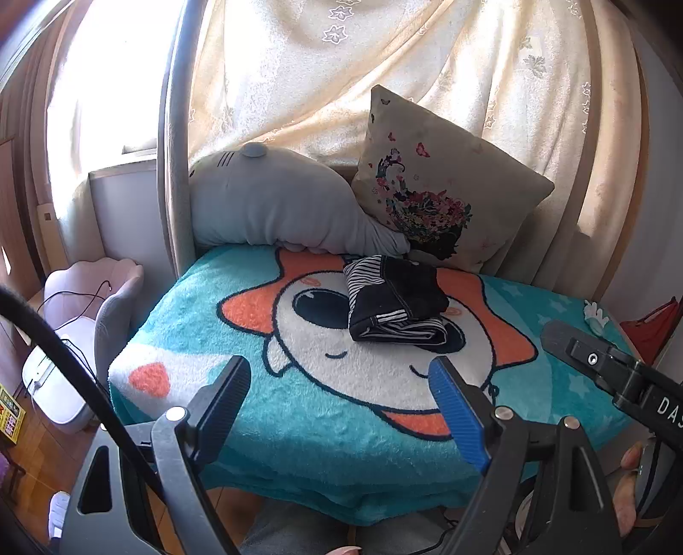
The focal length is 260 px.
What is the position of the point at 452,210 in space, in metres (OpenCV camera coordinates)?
(0.202, -0.136, 0.426)

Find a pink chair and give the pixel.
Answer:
(98,304)

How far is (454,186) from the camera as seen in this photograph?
397 mm

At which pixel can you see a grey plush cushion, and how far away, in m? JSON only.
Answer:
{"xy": [278, 205], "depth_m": 0.434}

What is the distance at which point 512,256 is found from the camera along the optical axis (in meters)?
0.55

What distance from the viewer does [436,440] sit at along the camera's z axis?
237 mm

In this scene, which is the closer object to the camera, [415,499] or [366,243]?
[415,499]

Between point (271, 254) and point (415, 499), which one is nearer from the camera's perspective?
point (415, 499)

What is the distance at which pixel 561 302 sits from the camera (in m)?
0.51

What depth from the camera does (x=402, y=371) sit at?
0.32m

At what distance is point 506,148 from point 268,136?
51.8 cm

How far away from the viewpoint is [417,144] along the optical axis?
1.221 feet

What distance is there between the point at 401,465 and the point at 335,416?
0.300 feet

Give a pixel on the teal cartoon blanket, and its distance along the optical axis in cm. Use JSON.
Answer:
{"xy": [299, 410], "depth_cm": 25.6}

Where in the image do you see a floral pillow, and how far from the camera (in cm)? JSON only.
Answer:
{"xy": [444, 201], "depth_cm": 41.8}

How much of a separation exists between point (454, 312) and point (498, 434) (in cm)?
39.2

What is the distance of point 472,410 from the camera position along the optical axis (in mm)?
74

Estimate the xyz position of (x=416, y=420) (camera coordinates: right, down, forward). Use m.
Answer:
(0.086, 0.150, 0.256)

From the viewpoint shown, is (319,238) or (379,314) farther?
(319,238)

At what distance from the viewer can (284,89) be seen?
352 millimetres

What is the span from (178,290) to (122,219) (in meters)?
0.63
